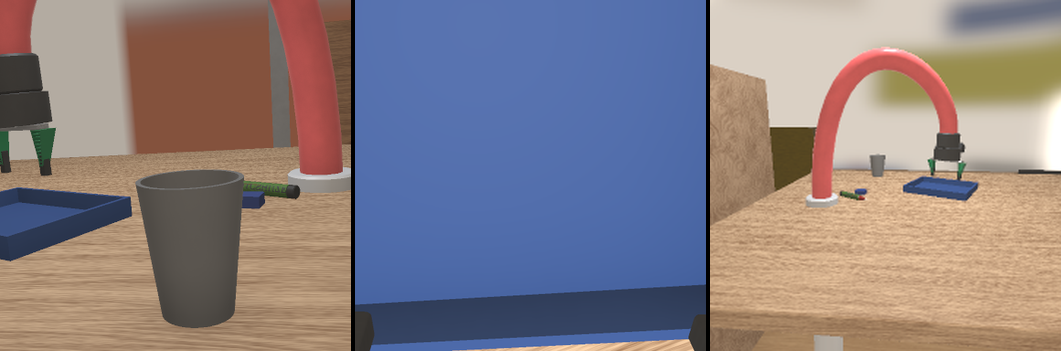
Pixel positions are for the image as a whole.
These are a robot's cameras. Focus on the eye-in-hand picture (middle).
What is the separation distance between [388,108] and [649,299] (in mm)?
115

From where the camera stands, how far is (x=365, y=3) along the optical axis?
0.388ft

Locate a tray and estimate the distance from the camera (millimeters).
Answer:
(490, 168), 146 millimeters

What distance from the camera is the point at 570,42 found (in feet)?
0.415

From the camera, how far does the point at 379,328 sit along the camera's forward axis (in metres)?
0.163

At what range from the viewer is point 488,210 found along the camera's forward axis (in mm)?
154

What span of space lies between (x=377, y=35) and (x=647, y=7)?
74 millimetres

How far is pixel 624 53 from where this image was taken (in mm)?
129

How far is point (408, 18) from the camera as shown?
0.397 feet

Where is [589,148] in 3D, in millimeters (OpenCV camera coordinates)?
(19, -8, 144)

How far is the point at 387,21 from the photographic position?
4.76 inches

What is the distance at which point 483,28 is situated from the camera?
0.405ft

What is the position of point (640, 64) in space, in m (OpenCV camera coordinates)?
(0.031, -0.032, 0.131)
